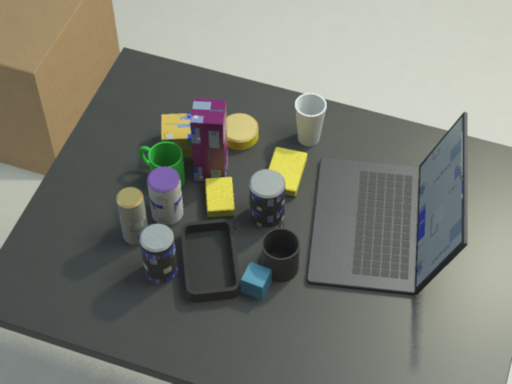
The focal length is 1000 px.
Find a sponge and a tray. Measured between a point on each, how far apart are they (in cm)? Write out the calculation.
Sponge: at (219, 198), depth ≈ 209.9 cm
Tray: at (210, 261), depth ≈ 203.6 cm
Difference across the image ≈ 12.9 cm
Depth difference = 209.9 - 203.6 = 6.3 cm
Total distance = √(difference across the image² + depth difference²) = √(12.9² + 6.3²) = 14.4 cm
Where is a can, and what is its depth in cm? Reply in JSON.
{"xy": [242, 131], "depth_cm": 220.3}
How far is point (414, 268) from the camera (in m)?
2.014
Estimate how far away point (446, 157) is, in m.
2.033
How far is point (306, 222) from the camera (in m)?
2.097
